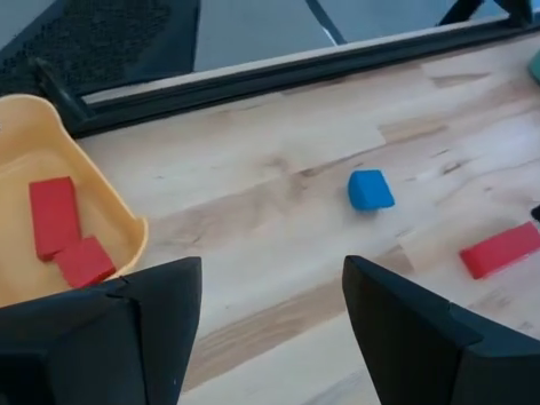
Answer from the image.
Q: Seen from the camera, is the motion right or left when the hand shifts sideways from where the small blue block @ (368, 192) is to where the small red cube block @ (84, 262) is? Return JSON.
A: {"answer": "left"}
Q: If tape were laid horizontally from the left edge of the picture, which would it reach using less tape, the small red cube block @ (84, 262) or the small blue block @ (368, 192)? Return JSON.
A: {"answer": "the small red cube block"}
